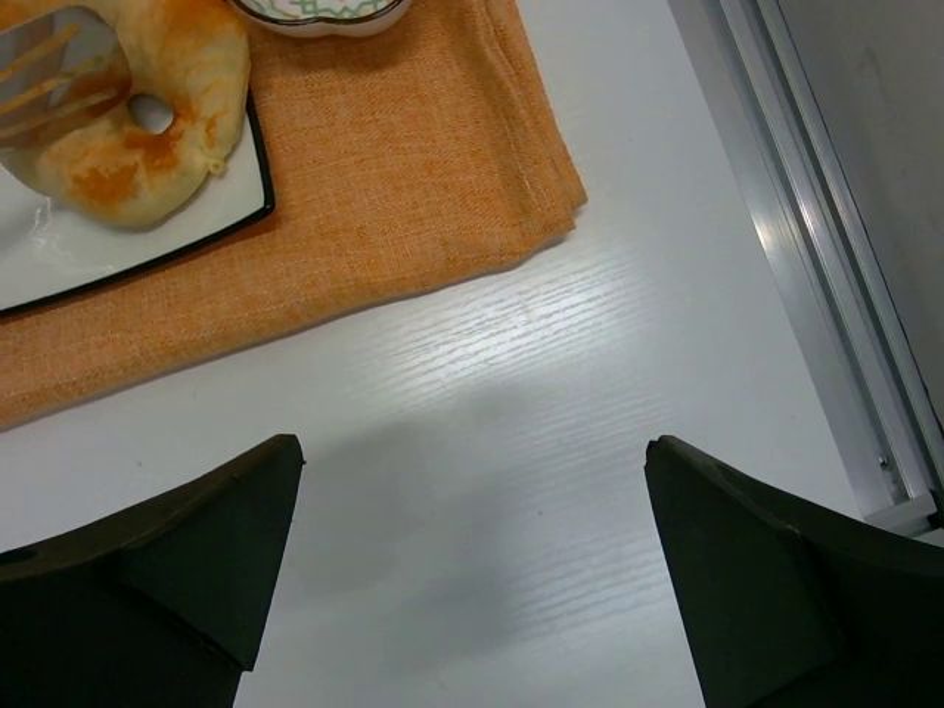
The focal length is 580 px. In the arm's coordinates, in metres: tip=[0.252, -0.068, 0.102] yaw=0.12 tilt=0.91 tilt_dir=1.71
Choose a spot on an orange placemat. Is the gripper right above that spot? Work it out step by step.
Orange placemat: pixel (424, 173)
Spot straight below the gripper: (479, 420)
Offset right in the image ≈ -0.025 m
Offset up in the image ≈ 0.112 m
Image right, in the arm's axes = (cos(yaw), sin(yaw)) = (cos(0.12), sin(0.12)) = (0.993, 0.120)
Image up, in the arm's axes = (-sin(yaw), cos(yaw)) = (-0.120, 0.993)
Move = offset right × image right + offset up × image up = -0.025 × (0.993, 0.120) + 0.112 × (-0.120, 0.993) = (-0.038, 0.108) m
Goal = tip + move = (0.252, -0.068) + (-0.038, 0.108) = (0.214, 0.040) m
Distance to move = √((-0.038)² + 0.108²) = 0.114 m
Lined up (within 0.02 m)? 0.114 ≥ 0.02, so no
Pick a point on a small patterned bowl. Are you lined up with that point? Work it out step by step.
Small patterned bowl: pixel (342, 22)
Spot straight below the gripper: (479, 420)
Offset right in the image ≈ -0.055 m
Offset up in the image ≈ 0.164 m
Image right, in the arm's axes = (cos(yaw), sin(yaw)) = (cos(0.12), sin(0.12)) = (0.993, 0.120)
Image up, in the arm's axes = (-sin(yaw), cos(yaw)) = (-0.120, 0.993)
Move = offset right × image right + offset up × image up = -0.055 × (0.993, 0.120) + 0.164 × (-0.120, 0.993) = (-0.074, 0.156) m
Goal = tip + move = (0.252, -0.068) + (-0.074, 0.156) = (0.178, 0.088) m
Distance to move = √((-0.074)² + 0.156²) = 0.173 m
Lined up (within 0.02 m)? 0.173 ≥ 0.02, so no
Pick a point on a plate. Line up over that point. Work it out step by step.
Plate: pixel (56, 254)
Spot straight below the gripper: (479, 420)
Offset right in the image ≈ -0.186 m
Offset up in the image ≈ 0.075 m
Image right, in the arm's axes = (cos(yaw), sin(yaw)) = (cos(0.12), sin(0.12)) = (0.993, 0.120)
Image up, in the arm's axes = (-sin(yaw), cos(yaw)) = (-0.120, 0.993)
Move = offset right × image right + offset up × image up = -0.186 × (0.993, 0.120) + 0.075 × (-0.120, 0.993) = (-0.194, 0.052) m
Goal = tip + move = (0.252, -0.068) + (-0.194, 0.052) = (0.058, -0.016) m
Distance to move = √((-0.194)² + 0.052²) = 0.201 m
Lined up already (within 0.02 m)? 0.201 ≥ 0.02, so no
